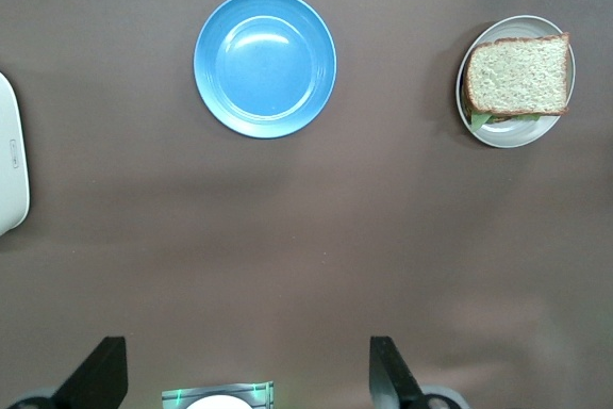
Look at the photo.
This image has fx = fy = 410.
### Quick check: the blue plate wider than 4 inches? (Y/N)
Y

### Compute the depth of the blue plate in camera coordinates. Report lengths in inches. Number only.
23.1

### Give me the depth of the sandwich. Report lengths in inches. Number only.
23.3

